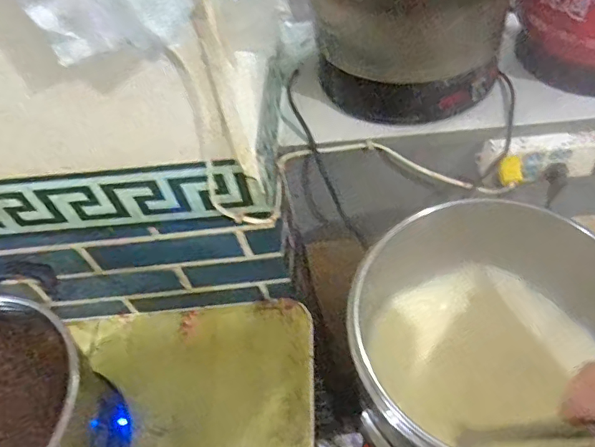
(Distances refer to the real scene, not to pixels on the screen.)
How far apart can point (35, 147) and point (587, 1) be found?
71.2 centimetres

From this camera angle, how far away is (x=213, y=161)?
1.927ft

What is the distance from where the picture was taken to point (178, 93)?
51.5cm

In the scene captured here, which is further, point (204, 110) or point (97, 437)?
point (97, 437)

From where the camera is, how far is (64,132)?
1.862ft

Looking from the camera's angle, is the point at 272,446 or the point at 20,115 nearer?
the point at 20,115

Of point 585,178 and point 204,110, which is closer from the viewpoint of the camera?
point 204,110

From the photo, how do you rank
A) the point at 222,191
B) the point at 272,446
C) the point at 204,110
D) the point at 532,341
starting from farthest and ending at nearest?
the point at 532,341, the point at 272,446, the point at 222,191, the point at 204,110

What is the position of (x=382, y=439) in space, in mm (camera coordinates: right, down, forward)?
(107, 265, 609)

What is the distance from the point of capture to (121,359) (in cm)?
81.4

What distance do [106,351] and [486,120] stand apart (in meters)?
0.687

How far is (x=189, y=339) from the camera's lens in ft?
2.714

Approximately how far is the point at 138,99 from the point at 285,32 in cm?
40.5

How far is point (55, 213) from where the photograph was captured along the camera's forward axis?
0.669 m

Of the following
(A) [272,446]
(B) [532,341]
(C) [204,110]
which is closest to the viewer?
(C) [204,110]

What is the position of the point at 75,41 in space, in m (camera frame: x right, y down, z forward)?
(-0.180, -0.151, 0.429)

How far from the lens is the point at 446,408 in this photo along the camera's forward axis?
782 mm

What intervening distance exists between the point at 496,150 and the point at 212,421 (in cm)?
57.7

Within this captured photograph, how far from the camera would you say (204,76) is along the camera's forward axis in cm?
49.6

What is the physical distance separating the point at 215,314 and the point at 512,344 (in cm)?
49.3

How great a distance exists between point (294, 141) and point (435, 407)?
480mm

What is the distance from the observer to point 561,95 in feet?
2.546

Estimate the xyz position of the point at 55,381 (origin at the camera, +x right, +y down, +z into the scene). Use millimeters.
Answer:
(-273, 181, 617)
